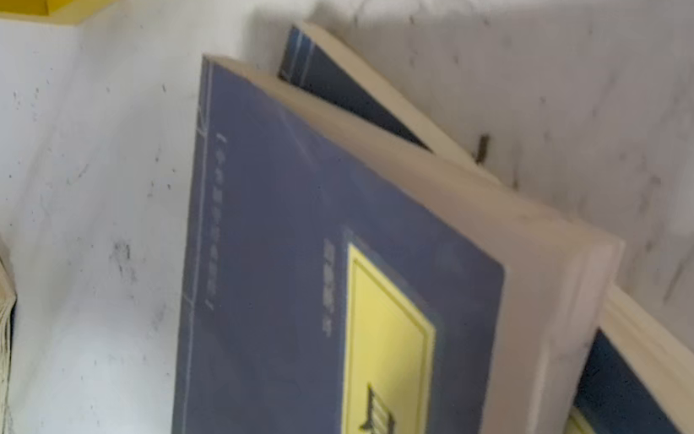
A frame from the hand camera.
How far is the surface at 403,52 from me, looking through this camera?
13.8 cm

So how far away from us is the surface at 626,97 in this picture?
9.5 cm

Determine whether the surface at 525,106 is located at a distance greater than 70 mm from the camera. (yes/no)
yes

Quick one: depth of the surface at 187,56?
21.8 cm

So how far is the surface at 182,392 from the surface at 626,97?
16.9 cm

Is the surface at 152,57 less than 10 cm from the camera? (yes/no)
no

